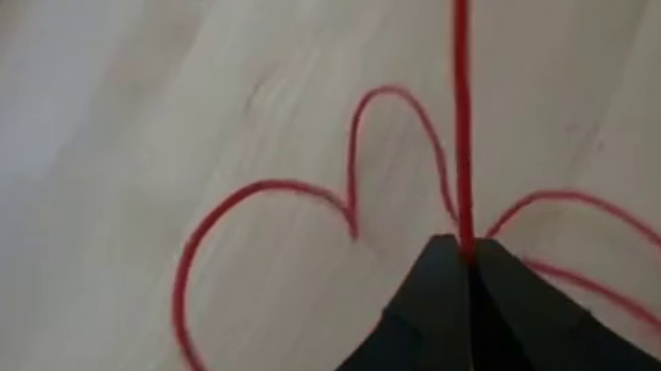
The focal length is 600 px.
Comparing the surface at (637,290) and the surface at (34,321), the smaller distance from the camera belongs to the surface at (637,290).
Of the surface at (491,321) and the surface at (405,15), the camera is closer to the surface at (491,321).
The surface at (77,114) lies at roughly 28.6 cm from the camera.
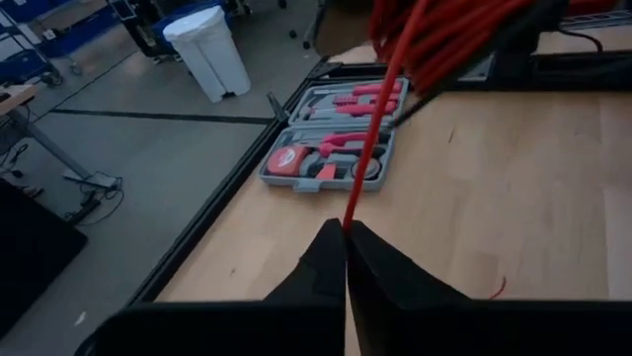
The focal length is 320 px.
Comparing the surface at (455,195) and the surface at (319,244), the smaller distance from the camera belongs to the surface at (319,244).
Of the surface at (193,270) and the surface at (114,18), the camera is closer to the surface at (193,270).
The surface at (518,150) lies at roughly 41.6 cm from the camera.
